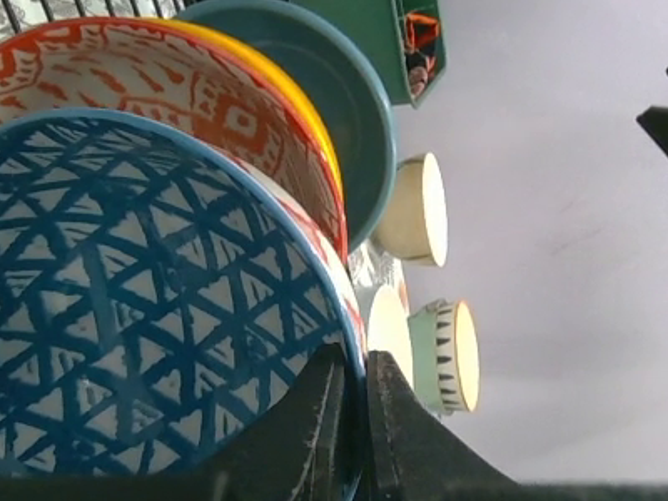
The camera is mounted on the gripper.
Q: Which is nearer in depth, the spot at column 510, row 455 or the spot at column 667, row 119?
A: The spot at column 667, row 119.
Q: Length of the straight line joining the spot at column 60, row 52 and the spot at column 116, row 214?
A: roughly 4.8 centimetres
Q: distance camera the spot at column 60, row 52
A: That's 17.9 centimetres.
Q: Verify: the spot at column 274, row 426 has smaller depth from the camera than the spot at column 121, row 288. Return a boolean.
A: true
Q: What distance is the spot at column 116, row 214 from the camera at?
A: Estimated at 16.9 centimetres.
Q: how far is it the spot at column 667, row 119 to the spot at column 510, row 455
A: About 62.1 centimetres apart.
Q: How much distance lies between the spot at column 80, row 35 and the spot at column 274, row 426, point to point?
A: The distance is about 12.8 centimetres.
